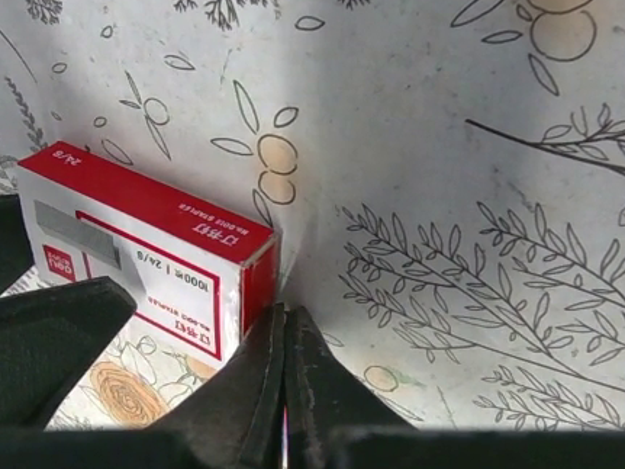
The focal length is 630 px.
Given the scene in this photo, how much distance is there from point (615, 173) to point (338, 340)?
0.07 m

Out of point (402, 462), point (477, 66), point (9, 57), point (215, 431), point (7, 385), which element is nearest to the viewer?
point (402, 462)

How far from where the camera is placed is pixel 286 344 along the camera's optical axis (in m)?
0.11

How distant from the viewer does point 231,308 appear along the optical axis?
0.14 meters

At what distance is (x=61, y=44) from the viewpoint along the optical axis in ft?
0.47

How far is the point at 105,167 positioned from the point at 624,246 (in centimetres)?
11.5

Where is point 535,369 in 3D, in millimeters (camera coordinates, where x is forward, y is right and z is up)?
(124, 44, -26)

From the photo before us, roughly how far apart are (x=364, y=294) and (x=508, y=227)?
0.04 meters

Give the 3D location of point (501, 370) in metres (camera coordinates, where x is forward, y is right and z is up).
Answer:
(0.129, 0.038, -0.028)

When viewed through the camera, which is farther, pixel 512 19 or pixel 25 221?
pixel 25 221

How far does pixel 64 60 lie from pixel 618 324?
13.0 centimetres

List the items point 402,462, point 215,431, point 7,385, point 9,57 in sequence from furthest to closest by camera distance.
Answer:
point 9,57
point 7,385
point 215,431
point 402,462

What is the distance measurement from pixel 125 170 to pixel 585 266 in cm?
10.5

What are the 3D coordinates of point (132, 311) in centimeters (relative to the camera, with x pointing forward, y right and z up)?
(14.8, -4.3, -1.8)

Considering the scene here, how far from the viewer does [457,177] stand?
111mm

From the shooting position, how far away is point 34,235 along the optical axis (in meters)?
0.16

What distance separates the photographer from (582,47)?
0.09 meters

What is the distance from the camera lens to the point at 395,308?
0.14 m

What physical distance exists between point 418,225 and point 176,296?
0.194ft

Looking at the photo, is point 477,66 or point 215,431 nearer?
point 215,431

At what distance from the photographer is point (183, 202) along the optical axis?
0.475 ft

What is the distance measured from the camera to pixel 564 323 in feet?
0.38
